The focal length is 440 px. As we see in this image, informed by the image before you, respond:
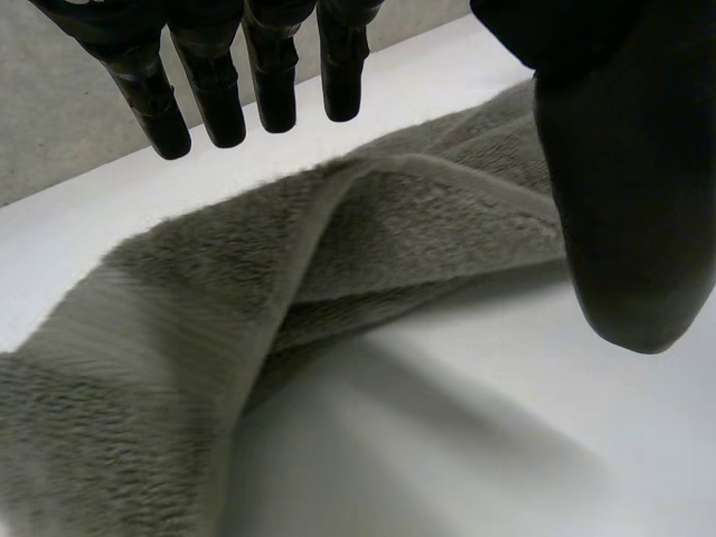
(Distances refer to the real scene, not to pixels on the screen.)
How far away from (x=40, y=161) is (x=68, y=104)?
8.2 centimetres

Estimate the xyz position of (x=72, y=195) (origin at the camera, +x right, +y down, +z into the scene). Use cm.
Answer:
(-33.9, -9.1, 51.4)

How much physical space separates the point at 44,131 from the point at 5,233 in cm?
16.8

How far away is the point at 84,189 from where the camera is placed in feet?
1.706

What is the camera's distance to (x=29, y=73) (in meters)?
0.523

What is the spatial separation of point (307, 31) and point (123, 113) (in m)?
0.310

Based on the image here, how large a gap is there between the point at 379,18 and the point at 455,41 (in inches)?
5.99

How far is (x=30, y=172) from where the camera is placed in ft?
1.826

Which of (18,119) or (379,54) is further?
(379,54)

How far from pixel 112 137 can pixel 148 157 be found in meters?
0.075

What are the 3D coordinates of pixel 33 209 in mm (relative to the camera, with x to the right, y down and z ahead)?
(-377, -72, 503)

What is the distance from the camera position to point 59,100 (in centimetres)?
54.9

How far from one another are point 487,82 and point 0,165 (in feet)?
1.983

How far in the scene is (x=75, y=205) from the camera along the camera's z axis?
0.476 m

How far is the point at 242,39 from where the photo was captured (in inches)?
25.22

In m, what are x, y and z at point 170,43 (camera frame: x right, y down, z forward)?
(-0.257, -0.313, 0.593)

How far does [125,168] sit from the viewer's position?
0.555 m

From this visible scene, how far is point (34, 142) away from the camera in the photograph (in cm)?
54.8

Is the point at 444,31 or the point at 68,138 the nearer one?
the point at 68,138

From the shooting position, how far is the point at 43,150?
55.6 centimetres
